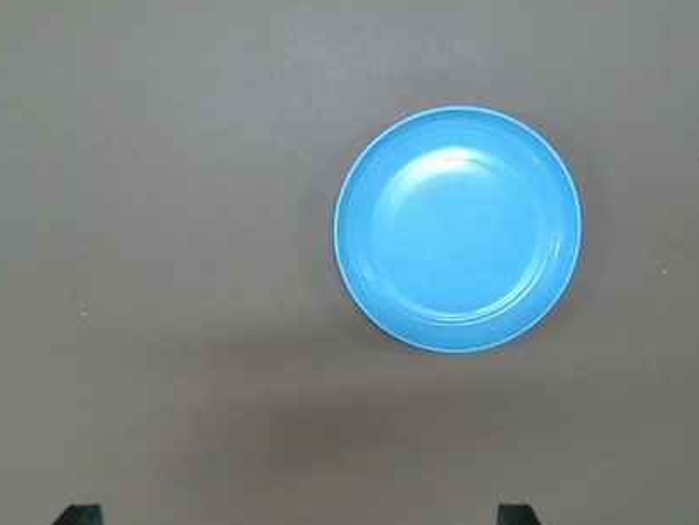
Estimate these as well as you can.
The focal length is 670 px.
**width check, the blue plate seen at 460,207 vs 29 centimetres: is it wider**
No.

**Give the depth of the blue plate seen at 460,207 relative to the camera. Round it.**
Approx. 0.55 metres.

